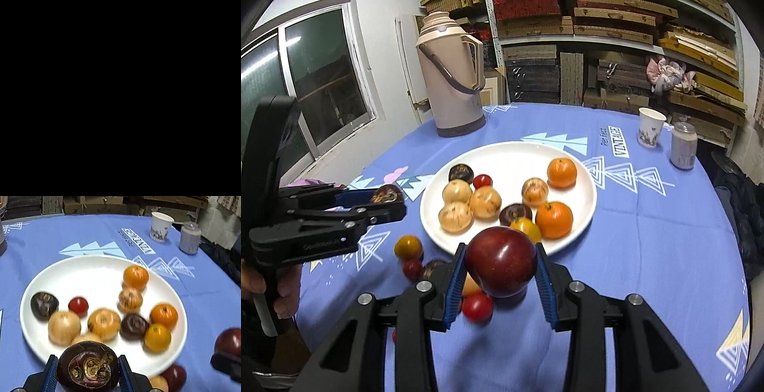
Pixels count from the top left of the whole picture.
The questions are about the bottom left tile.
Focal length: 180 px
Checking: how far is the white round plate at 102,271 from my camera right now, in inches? ~13.9 inches
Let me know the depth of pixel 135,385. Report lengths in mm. ~84 millimeters
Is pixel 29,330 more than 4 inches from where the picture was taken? yes
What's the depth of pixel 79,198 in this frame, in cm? ~124.8 centimeters
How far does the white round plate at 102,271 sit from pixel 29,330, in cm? ~19.3 centimeters
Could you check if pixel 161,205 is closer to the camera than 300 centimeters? yes
